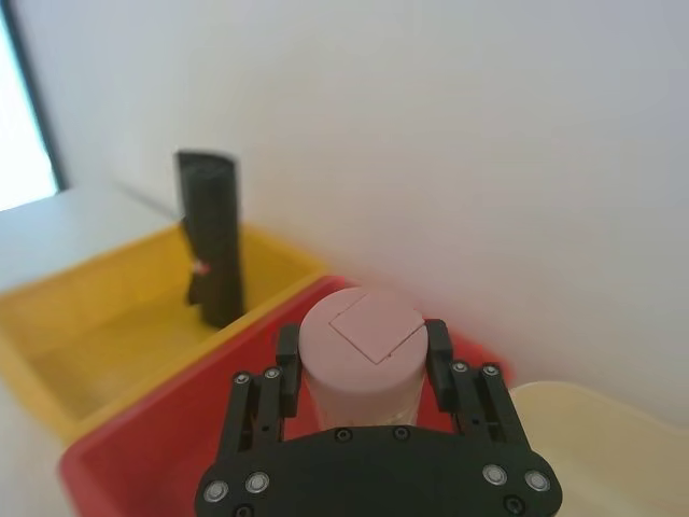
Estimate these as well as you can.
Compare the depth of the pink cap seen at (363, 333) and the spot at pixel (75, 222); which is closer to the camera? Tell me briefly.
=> The pink cap seen at (363, 333) is nearer.
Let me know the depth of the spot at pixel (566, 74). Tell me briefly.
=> The depth is 23.4 centimetres.
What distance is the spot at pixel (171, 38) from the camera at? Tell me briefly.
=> About 45.2 centimetres.
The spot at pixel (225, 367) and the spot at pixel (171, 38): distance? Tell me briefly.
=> Estimated: 36.3 centimetres.
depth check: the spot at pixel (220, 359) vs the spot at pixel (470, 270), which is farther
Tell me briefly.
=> That would be the spot at pixel (470, 270).
